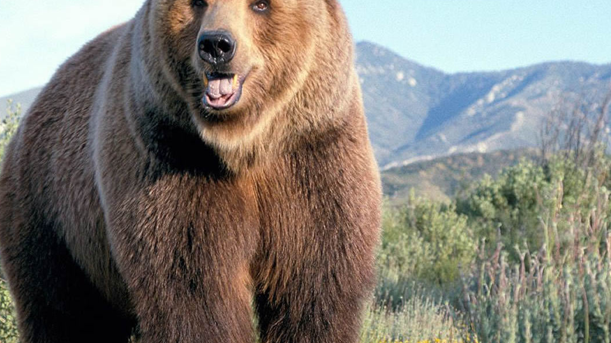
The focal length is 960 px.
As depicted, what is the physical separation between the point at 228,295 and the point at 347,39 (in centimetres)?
157

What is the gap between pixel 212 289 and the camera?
16.6 ft

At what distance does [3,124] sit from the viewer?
14306 millimetres

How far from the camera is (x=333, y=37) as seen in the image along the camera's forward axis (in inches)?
204

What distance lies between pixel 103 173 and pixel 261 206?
3.31 feet

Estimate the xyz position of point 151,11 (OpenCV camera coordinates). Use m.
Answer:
(-0.84, -0.87, 5.20)

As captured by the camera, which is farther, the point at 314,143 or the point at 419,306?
the point at 419,306

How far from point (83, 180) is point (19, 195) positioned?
1.02m

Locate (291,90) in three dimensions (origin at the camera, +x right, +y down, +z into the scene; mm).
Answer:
(-74, -420, 4945)

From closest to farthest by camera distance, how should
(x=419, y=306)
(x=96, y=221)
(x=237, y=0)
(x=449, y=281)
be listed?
(x=237, y=0)
(x=96, y=221)
(x=419, y=306)
(x=449, y=281)

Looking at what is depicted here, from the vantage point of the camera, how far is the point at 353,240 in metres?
5.27

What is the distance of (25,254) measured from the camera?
6673mm

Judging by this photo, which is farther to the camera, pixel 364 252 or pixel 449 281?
pixel 449 281

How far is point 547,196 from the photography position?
1376cm

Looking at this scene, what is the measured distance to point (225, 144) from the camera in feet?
16.0

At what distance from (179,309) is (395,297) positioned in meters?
9.03

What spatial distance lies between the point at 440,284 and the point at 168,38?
496 inches

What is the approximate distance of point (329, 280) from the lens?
525cm

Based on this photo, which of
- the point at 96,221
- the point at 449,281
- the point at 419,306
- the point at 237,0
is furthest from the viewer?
the point at 449,281

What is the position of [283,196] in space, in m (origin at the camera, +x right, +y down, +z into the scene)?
(-0.12, 0.13, 5.15)

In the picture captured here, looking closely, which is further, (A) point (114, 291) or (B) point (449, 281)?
(B) point (449, 281)

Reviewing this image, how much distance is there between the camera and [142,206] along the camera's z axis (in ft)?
16.8

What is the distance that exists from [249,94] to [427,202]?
609 inches
